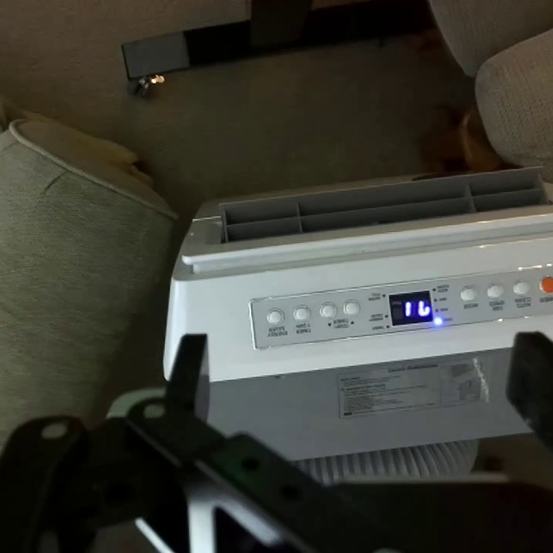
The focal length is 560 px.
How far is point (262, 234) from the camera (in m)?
0.606
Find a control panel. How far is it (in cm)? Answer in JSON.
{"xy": [365, 327], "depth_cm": 53.9}
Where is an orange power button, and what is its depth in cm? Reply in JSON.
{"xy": [547, 285], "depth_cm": 53.7}
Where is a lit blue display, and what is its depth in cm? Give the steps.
Pixel: (410, 308)
Opposite edges: (390, 310), (432, 306)
Size in pixels = sqrt((432 - 390)**2 + (310 - 306)**2) = 42 px
True size ~ 3.9 cm
Distance = focal length * true size / size in pixels = 560 * 3.9 / 42 = 52.0 cm
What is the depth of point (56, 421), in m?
0.107
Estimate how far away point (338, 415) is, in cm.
58.2
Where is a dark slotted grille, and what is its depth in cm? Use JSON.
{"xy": [385, 208], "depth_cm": 59.8}
